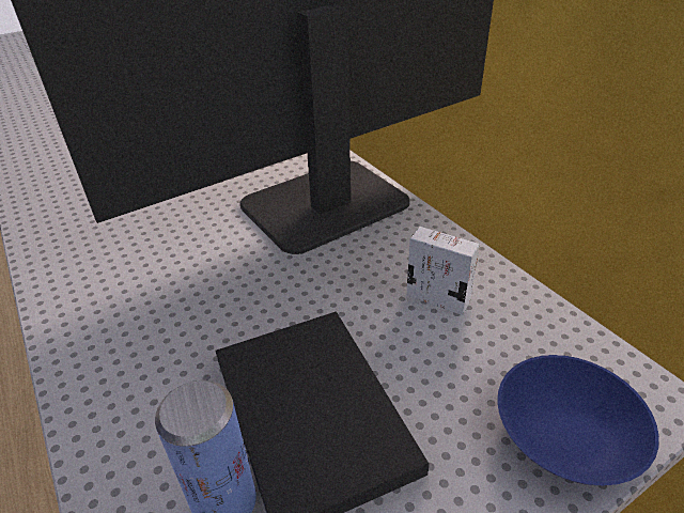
**Of the spot at pixel 191,224 and the can at 206,448, which lies nearer to the camera? Tell me briefly.**
the can at 206,448

**Out of the spot at pixel 638,265 and the bowl at 577,420, which is closer in? Answer in a sentence.**
The bowl at 577,420 is the nearer one.

**distance from camera to the spot at pixel 401,342, in m? Tell me briefly.**
Around 0.581m.

**What depth does the camera see the box at 316,420 at, in m? Answer in a sentence.**
The box at 316,420 sits about 0.483m away.

**Which is the far one, the spot at pixel 274,401 or the spot at pixel 254,12? Tell me briefly.**
The spot at pixel 254,12.

**Please report the distance between the lens and the spot at pixel 8,40. In m, please. Tell me briefly.**
About 1.541m.

**Distance of the spot at pixel 39,497 from the lens, in m? Answer in a sentence.**
It's about 1.400m away.

